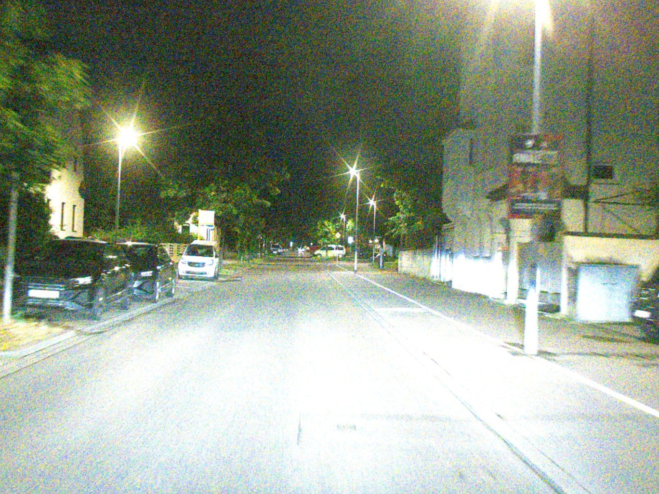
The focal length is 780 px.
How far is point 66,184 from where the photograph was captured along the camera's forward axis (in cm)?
3979

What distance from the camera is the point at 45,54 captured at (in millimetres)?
13064

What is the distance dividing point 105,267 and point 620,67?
594 inches

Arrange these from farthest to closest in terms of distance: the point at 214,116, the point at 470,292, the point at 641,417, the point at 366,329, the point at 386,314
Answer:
1. the point at 214,116
2. the point at 470,292
3. the point at 386,314
4. the point at 366,329
5. the point at 641,417

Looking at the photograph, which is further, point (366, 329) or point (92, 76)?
point (366, 329)

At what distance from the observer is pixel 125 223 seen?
47950 millimetres

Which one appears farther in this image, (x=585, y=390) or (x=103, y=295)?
(x=103, y=295)

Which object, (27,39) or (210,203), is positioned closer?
(27,39)

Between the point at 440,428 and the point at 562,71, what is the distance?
18.6m

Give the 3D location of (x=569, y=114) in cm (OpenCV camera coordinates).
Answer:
(691, -363, 2250)

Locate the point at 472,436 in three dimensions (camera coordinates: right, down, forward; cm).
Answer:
(118, 149, 643)

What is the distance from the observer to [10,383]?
835cm

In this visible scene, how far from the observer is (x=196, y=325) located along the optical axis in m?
14.8

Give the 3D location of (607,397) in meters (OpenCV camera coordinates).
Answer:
(2.79, 1.44, 7.84)

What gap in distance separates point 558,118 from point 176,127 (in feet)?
87.3

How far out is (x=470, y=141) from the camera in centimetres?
2813

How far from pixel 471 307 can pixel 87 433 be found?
14747 millimetres

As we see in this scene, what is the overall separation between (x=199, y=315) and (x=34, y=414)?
398 inches

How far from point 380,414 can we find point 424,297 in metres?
16.6

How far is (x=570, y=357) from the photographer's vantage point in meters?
10.6

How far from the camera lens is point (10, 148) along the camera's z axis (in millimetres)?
11153

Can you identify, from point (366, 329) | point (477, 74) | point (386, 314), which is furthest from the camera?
point (477, 74)

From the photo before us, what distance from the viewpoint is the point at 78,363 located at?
32.3 feet
